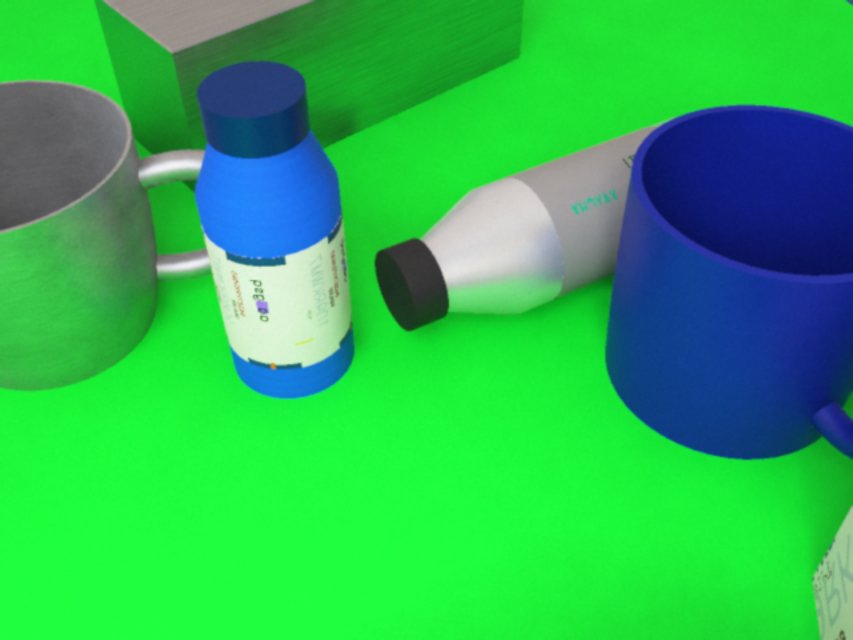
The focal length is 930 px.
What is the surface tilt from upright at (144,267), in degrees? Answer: 6
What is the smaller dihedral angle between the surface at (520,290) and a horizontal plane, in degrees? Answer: 88
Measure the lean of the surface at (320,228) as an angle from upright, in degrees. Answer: 0
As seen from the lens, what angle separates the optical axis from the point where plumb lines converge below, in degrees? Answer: 45
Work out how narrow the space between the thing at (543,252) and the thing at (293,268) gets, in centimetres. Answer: 1.3
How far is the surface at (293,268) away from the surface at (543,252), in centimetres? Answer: 8.8
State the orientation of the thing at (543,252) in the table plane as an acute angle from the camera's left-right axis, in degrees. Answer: 29
